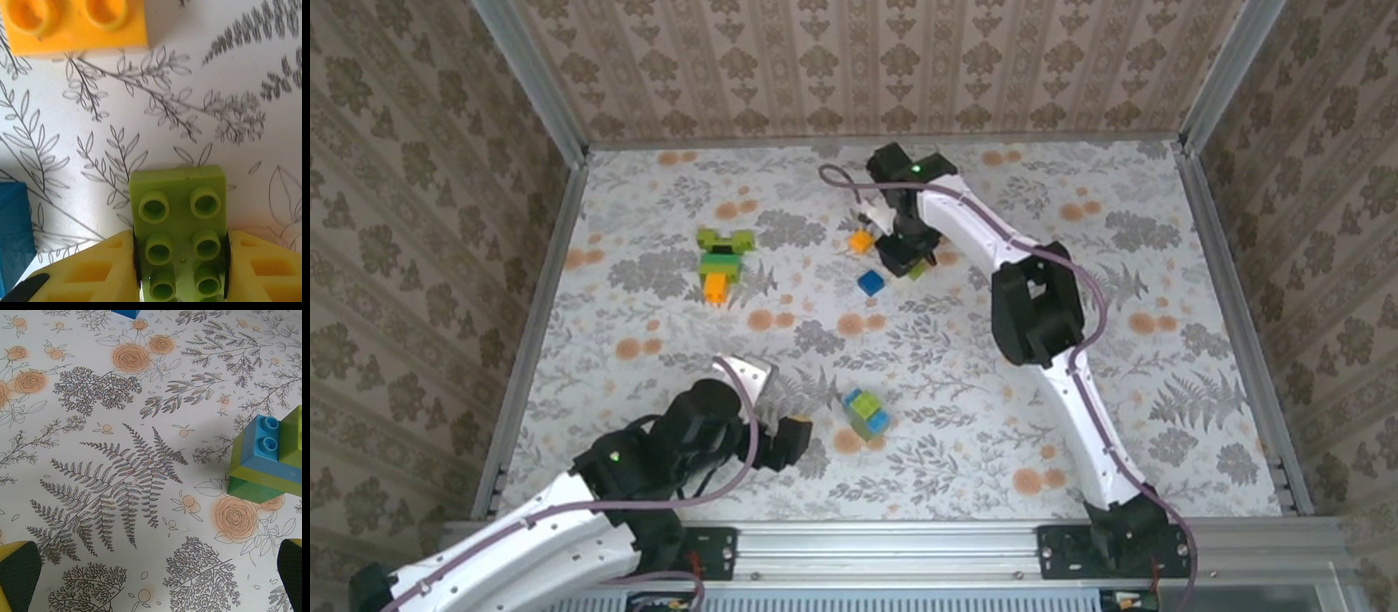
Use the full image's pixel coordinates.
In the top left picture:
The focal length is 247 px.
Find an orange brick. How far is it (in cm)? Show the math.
Pixel: (76, 22)
Edge pixels: (5, 28), (145, 28)
Apparent size = 145 - 5 = 140 px
Physical size ≈ 3.2 cm
Distance = focal length * physical size / apparent size = 247 * 3.2 / 140 = 5.6 cm
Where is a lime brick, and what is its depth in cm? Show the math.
Pixel: (178, 213)
Edge pixels: (135, 236), (227, 233)
Apparent size = sqrt((227 - 135)^2 + (236 - 233)^2) = 92 px
Physical size ≈ 3.2 cm
Distance = focal length * physical size / apparent size = 247 * 3.2 / 92 = 8.6 cm
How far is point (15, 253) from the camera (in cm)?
8.0
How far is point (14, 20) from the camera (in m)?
0.05
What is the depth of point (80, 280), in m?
0.07
